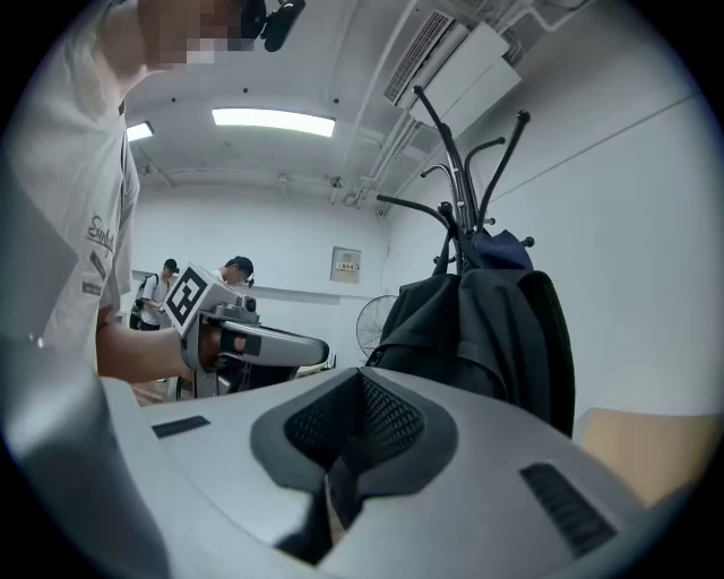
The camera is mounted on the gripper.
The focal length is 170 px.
<question>Which is nearer to us in this shot, the backpack at column 487, row 328 or pixel column 235, row 179? Tell me briefly.</question>
<answer>The backpack at column 487, row 328 is closer to the camera.</answer>
<question>Work out whether pixel column 329, row 199 or pixel column 416, row 264 is the more distant one. Tell me briefly.</question>
<answer>My answer is pixel column 329, row 199.</answer>
<question>Work out whether pixel column 367, row 236 or pixel column 275, row 302 is the more distant one. Tell me briefly.</question>
<answer>The farther one is pixel column 367, row 236.</answer>
<question>Let me know whether pixel column 338, row 364 is farther from the camera than 5.7 meters. True or false?</question>
<answer>false</answer>
<question>How far does the camera sit from pixel column 267, row 188? Tell me briefly.</question>
<answer>The depth is 2.3 meters.</answer>
<question>Give the 3D distance separating the backpack at column 487, row 328 and pixel column 329, row 199. Tell me briefly.</question>
<answer>Approximately 3.0 meters.</answer>
